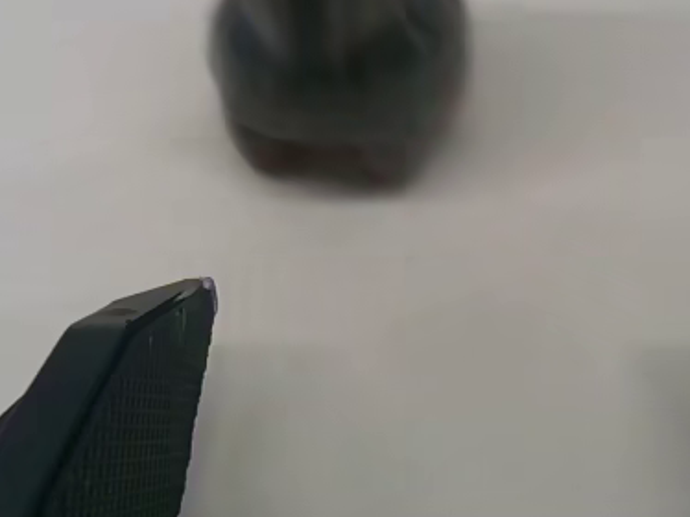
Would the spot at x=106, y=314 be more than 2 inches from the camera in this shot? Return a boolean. True
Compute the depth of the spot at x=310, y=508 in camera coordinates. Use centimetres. 10.1 centimetres
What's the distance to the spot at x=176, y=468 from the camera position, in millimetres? 87 millimetres
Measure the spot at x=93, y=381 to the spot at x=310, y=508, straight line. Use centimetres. 4.3 centimetres
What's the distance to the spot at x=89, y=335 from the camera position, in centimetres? 7.7 centimetres
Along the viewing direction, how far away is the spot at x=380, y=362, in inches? 4.6 inches
